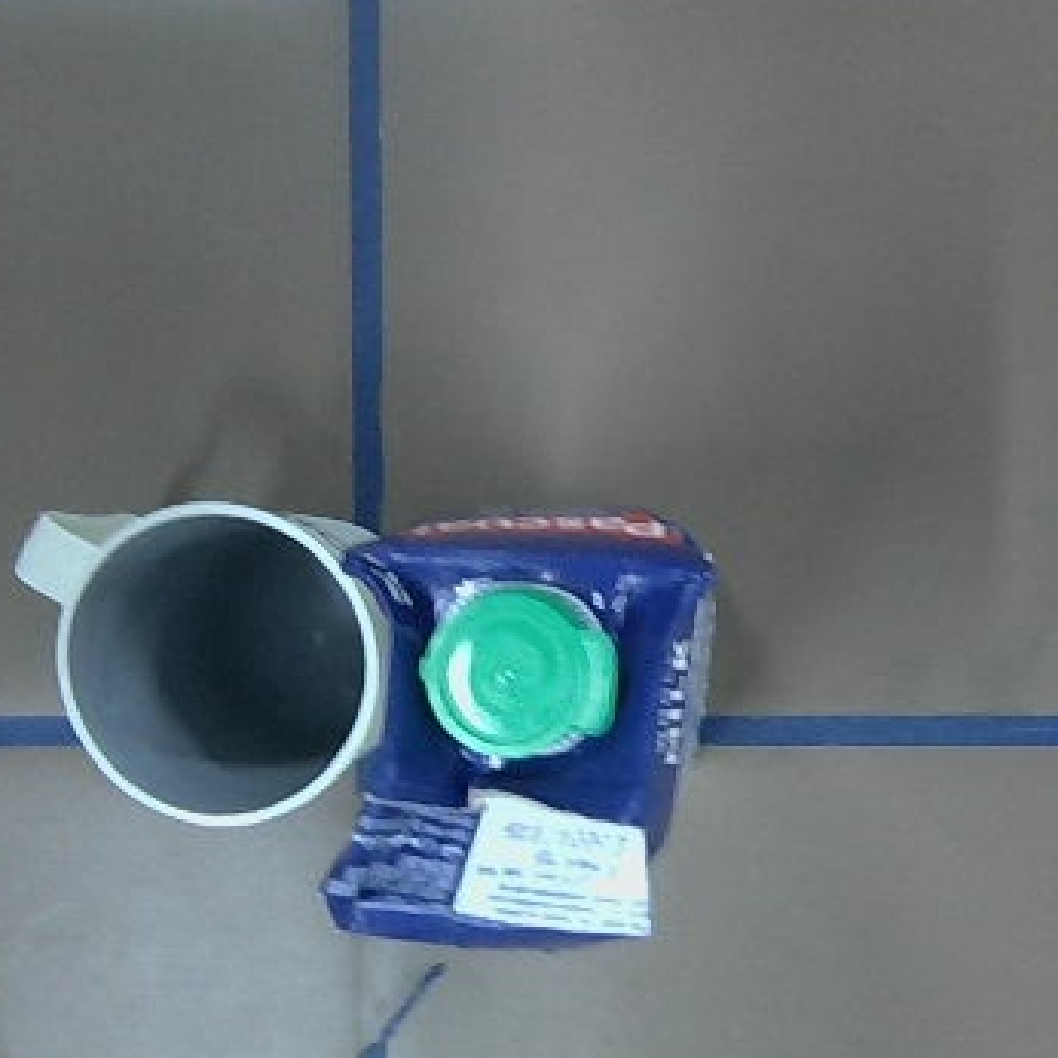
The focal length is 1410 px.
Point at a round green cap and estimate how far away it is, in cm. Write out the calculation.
Pixel: (518, 668)
Opposite edges: (420, 671), (616, 671)
Size in pixels = 616 - 420 = 196 px
Actual size ≈ 3.5 cm
Depth = focal length × actual size / size in pixels = 1410 × 3.5 / 196 = 25.2 cm
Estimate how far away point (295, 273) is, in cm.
44.5
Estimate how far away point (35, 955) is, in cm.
47.2
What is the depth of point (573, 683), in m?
0.25
